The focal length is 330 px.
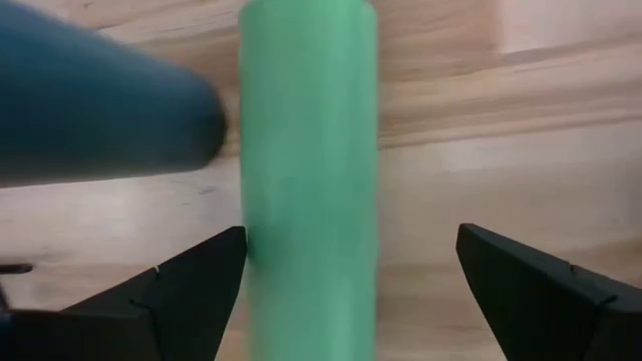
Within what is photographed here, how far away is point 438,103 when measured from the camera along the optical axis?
5.36 inches

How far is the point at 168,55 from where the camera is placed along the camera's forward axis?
0.533 ft

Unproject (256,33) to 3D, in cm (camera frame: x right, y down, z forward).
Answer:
(-2.4, -4.9, 10.7)

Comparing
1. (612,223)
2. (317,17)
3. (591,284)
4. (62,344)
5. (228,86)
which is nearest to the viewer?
(62,344)

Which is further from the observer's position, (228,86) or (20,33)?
(228,86)

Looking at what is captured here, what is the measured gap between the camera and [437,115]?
137 millimetres

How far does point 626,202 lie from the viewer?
124 millimetres

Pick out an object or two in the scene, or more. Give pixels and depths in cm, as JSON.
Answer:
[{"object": "green paint bottle", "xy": [306, 171], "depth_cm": 10.5}]

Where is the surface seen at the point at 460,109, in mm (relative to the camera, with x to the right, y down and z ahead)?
(55, -29, 134)

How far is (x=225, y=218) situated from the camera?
0.532 feet

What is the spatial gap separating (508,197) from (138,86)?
141 mm

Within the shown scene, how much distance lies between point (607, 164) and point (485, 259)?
7.7 centimetres

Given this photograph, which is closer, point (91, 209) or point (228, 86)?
point (228, 86)

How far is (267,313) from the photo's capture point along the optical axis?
11.2cm

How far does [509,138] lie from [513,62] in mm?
30

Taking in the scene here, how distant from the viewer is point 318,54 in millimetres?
103

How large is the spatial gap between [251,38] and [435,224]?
10.3 centimetres

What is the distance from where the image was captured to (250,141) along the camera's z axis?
0.112 m
